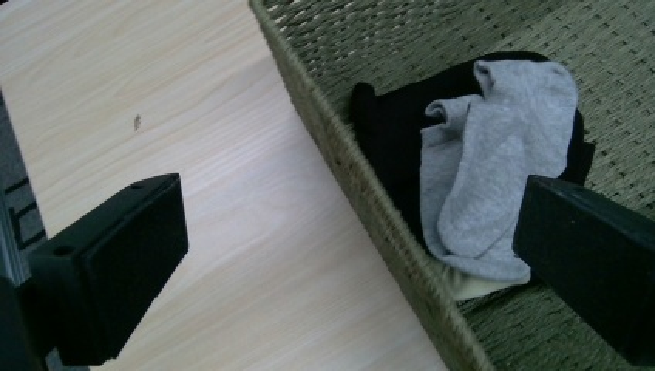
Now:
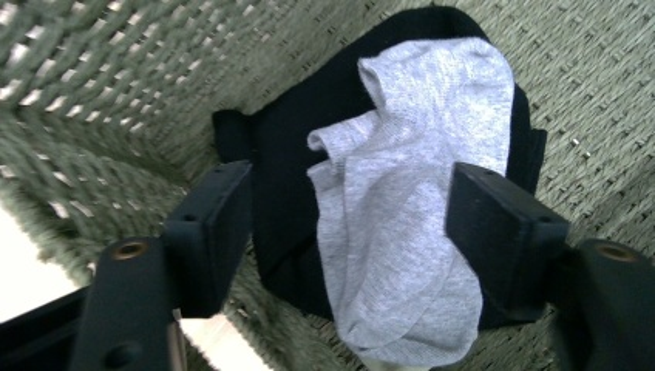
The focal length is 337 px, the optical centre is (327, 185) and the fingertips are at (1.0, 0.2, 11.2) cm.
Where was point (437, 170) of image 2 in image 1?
[525, 127]
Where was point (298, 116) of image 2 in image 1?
[413, 101]
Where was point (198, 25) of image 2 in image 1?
[369, 24]
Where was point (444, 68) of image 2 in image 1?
[534, 72]
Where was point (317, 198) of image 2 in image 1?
[421, 153]
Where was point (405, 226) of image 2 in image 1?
[494, 165]
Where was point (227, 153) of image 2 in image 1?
[358, 116]
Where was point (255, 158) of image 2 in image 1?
[378, 122]
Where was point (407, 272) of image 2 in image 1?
[489, 200]
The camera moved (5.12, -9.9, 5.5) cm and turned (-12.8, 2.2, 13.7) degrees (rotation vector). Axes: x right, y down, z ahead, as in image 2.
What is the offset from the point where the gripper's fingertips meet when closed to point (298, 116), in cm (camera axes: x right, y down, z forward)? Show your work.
In image 1: (413, 101)
Lens distortion: small
Corrected for the turn = (413, 101) rotated by (12.8, -2.2, -13.7) degrees = (373, -2)
Shift in y = -2 - 116 = -118 px
Pixels from centre = -2 - 185 = -187 px
Depth = (focal length · move down - pixels from centre · move ahead) / shift = (337 · (-9.9) - (-187) · 5.5) / (-118) = (-3336.3 - (-1028.5)) / (-118) = -2307.8 / (-118) = 19.6 cm
Right of the camera = (x - centre x) · depth / focal length = (298 - 327) · 19.6 / 337 = -1.7 cm
Down from the camera = (y - centre y) · depth / focal length = (116 - 185) · 19.6 / 337 = -4.0 cm
Offset = (right, down, depth) - fingertips = (-1.7, -4.0, 19.6) - (1.0, 0.2, 11.2) = (-2.7, -4.2, 8.4) cm
Is that point where the fingertips would close? no
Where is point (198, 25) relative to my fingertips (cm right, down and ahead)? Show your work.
In image 1: (369, 24)
Lens distortion: small
Corrected for the turn = (369, 24) rotated by (12.8, -2.2, -13.7) degrees = (306, -85)
Shift in y = -85 - 25 = -110 px
Pixels from centre = -85 - 185 = -270 px
Depth = (focal length · move down - pixels from centre · move ahead) / shift = (337 · (-9.9) - (-270) · 5.5) / (-110) = (-3336.3 - (-1485)) / (-110) = -1851.3 / (-110) = 16.8 cm
Right of the camera = (x - centre x) · depth / focal length = (198 - 327) · 16.8 / 337 = -6.4 cm
Down from the camera = (y - centre y) · depth / focal length = (25 - 185) · 16.8 / 337 = -8.0 cm
Offset = (right, down, depth) - fingertips = (-6.4, -8.0, 16.8) - (1.0, 0.2, 11.2) = (-7.4, -8.2, 5.6) cm
Is that point where the fingertips would close? no
